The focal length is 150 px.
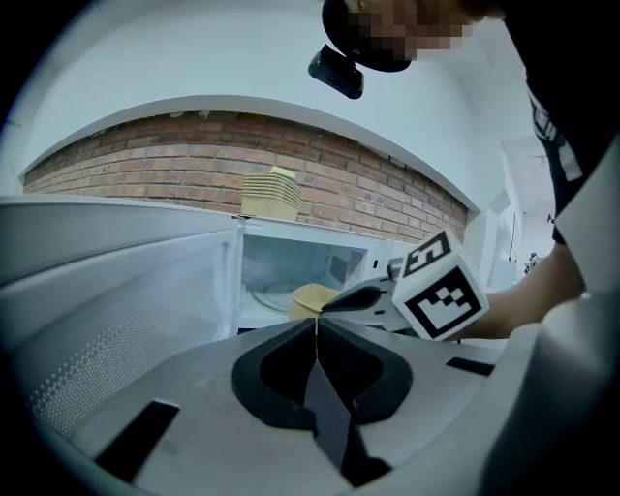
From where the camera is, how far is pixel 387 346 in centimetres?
6.2

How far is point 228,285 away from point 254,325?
0.422 feet

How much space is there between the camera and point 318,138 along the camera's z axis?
533 millimetres

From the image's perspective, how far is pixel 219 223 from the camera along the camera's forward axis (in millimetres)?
157

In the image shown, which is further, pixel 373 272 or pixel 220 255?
pixel 373 272

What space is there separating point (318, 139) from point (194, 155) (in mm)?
507

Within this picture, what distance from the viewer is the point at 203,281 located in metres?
0.145

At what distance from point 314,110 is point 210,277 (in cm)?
57.6

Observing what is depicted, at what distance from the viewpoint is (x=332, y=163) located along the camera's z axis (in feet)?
1.861

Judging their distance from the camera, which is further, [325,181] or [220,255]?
[325,181]

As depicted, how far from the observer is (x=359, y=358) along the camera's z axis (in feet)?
0.208

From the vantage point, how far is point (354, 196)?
0.615 metres

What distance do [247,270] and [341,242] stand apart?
354 millimetres

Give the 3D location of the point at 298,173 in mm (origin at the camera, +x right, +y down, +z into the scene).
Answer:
(-52, -289, 542)

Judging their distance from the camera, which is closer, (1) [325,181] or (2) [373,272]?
(2) [373,272]

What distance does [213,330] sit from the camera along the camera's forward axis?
6.65 inches

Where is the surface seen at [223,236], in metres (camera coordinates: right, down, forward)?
(-0.116, -0.013, 0.175)
